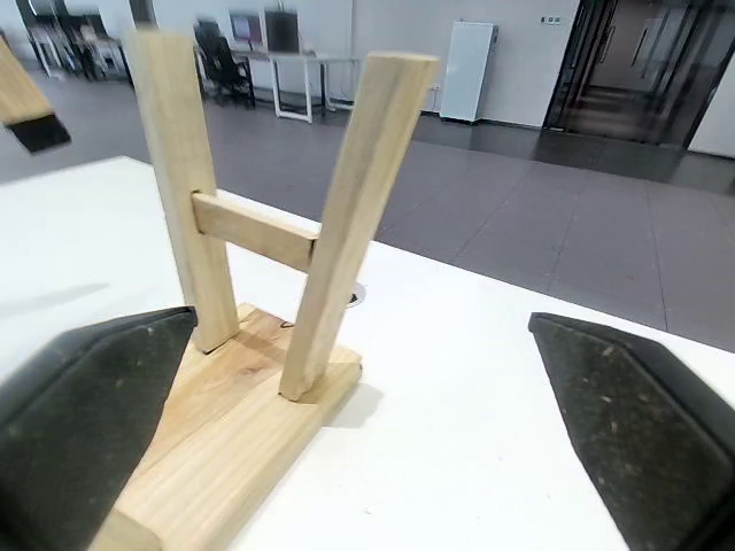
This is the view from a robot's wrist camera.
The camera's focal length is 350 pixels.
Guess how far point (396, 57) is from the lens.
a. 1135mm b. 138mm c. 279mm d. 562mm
b
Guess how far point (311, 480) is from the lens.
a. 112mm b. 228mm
b
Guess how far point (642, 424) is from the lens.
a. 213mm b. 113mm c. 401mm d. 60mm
d
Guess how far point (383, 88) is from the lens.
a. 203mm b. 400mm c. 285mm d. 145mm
d
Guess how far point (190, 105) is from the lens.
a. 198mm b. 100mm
a
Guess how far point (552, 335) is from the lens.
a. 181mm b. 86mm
b
